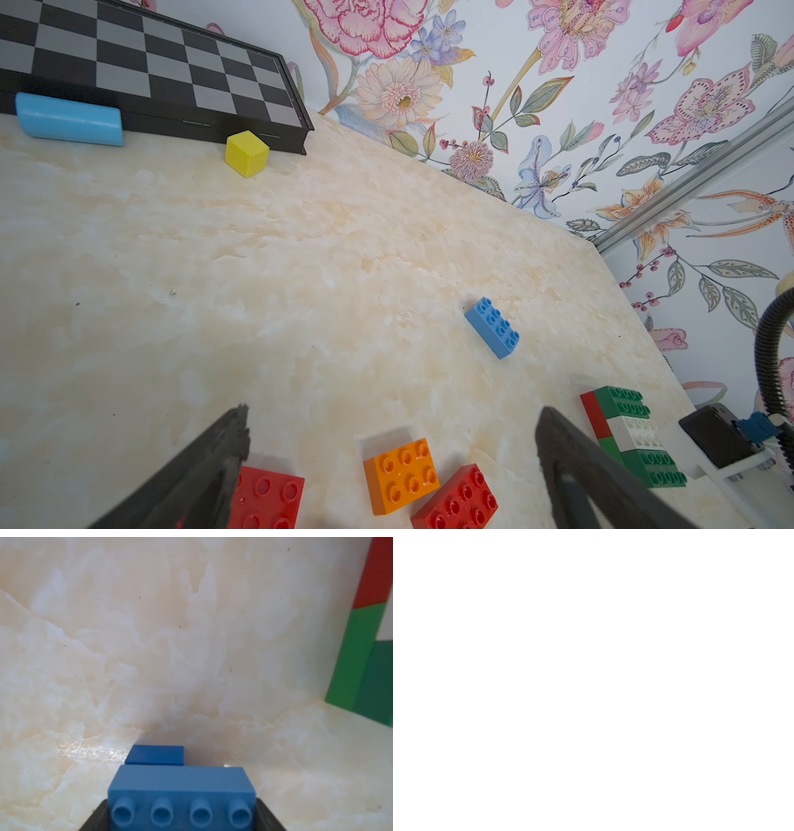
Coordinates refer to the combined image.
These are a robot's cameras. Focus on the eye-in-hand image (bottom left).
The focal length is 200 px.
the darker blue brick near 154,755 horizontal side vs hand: left
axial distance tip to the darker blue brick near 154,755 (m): 0.024
